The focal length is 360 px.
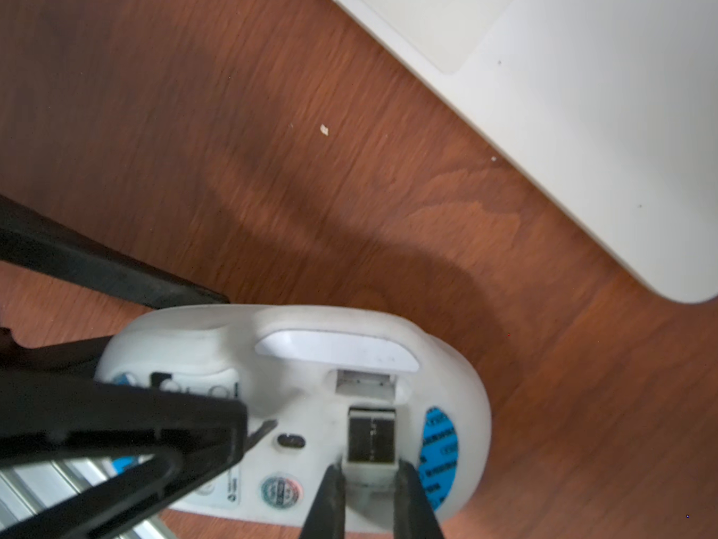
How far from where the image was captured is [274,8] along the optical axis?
0.417ft

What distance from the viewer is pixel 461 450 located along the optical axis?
0.303ft

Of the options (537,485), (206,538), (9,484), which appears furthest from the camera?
(9,484)

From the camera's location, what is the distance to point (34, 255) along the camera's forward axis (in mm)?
94

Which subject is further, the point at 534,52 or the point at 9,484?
the point at 9,484

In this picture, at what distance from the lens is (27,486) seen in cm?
18.0

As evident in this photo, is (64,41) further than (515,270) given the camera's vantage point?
Yes

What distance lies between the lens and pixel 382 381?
93 mm

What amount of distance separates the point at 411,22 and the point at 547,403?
114mm

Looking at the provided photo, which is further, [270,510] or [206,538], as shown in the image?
[206,538]

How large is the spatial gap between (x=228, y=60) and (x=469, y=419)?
0.14 meters

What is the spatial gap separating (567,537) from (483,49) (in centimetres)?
14.0

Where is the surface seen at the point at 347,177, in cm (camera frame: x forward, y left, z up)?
(12.3, 0.4, 2.9)

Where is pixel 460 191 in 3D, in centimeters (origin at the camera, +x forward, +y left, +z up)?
(11.2, -3.2, 2.3)

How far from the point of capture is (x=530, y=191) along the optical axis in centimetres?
10.6

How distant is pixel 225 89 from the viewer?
0.13 meters

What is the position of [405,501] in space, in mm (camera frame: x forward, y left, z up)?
(76, -10, -47)

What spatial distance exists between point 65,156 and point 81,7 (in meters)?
0.06

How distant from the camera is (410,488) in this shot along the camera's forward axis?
0.08m

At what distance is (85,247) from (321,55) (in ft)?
0.29

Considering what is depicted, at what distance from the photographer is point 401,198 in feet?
0.39

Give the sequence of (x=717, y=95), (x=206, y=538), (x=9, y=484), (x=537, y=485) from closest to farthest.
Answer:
(x=717, y=95) → (x=537, y=485) → (x=206, y=538) → (x=9, y=484)

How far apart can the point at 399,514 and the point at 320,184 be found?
3.72 inches
